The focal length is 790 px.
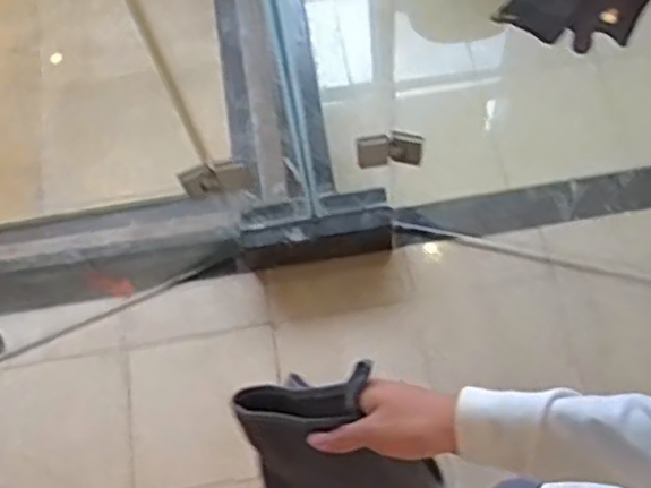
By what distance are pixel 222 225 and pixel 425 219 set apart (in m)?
0.391

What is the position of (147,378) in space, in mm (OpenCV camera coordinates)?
(-320, 244, 1474)

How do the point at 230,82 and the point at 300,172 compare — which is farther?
the point at 230,82

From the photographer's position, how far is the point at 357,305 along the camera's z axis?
1.531 meters

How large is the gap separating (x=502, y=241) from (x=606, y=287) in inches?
8.41

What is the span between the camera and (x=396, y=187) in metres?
1.626

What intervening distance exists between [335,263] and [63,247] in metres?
0.522

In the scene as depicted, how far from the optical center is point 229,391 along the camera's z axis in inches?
56.32

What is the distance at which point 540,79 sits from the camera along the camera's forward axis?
1473 millimetres

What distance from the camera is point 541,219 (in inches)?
61.02

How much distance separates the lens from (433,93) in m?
1.533

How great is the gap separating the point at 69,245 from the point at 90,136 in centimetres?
23.8

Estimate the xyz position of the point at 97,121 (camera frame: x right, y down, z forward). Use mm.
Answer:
(-461, -250, 1651)

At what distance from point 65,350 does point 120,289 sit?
149 mm

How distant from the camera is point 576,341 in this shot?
147.8 cm

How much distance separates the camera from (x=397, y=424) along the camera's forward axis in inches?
20.91

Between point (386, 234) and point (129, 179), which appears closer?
point (386, 234)

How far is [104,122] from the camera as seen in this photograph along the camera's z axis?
1.653 meters

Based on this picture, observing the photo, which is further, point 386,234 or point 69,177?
point 69,177

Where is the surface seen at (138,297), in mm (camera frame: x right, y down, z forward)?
(-352, 100, 1536)

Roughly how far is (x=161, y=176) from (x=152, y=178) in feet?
0.064
